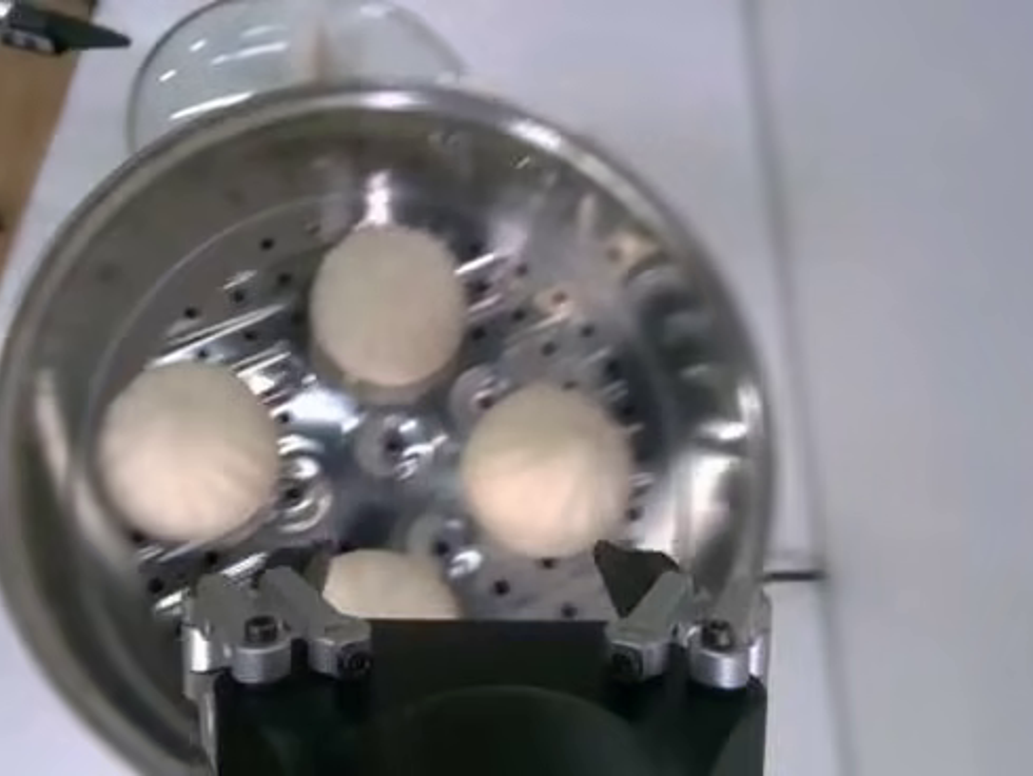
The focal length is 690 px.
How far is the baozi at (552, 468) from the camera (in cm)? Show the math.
Actual size ≈ 7.3 cm
Edges: (479, 521), (615, 424)
Size in the image = √((615 - 479)² + (521 - 424)²) = 167 px
Depth = focal length × actual size / size in the image = 690 × 7.3 / 167 = 30.2 cm
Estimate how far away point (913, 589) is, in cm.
40.1
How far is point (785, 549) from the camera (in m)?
0.48
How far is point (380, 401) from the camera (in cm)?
34.0
